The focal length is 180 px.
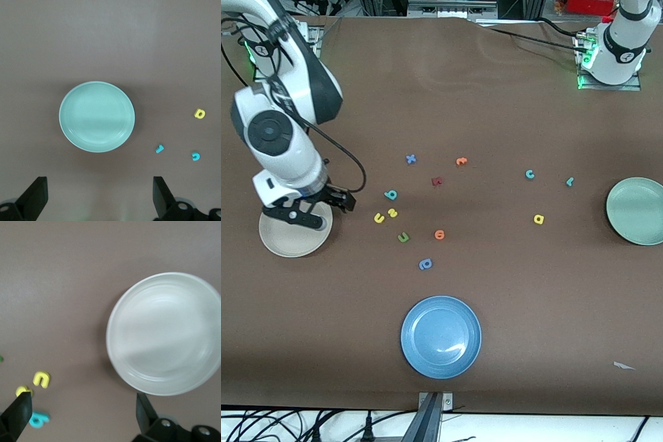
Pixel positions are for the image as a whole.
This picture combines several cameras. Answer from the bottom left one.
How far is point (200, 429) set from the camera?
101 mm

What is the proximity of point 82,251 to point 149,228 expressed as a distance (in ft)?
0.373

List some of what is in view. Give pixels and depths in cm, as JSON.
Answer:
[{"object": "plate", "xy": [169, 334], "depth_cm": 31.0}]

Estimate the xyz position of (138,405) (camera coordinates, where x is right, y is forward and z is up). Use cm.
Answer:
(2.2, 14.1, -5.8)

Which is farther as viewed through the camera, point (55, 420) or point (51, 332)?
point (55, 420)

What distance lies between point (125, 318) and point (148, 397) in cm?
15.1

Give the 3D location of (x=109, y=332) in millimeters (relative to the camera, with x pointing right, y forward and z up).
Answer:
(-2, 276, -3)

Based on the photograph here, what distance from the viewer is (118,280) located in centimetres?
29.2

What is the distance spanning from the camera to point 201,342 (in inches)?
12.45

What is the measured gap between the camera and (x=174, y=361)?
318 mm

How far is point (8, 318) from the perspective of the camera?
0.917 ft

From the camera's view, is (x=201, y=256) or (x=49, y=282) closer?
(x=49, y=282)

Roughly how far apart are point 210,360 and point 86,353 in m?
0.211

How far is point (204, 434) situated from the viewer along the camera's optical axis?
96 mm

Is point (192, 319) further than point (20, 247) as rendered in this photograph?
Yes

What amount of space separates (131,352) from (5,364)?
216mm

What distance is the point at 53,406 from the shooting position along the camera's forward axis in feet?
1.015

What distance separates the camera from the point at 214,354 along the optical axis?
31.1 cm
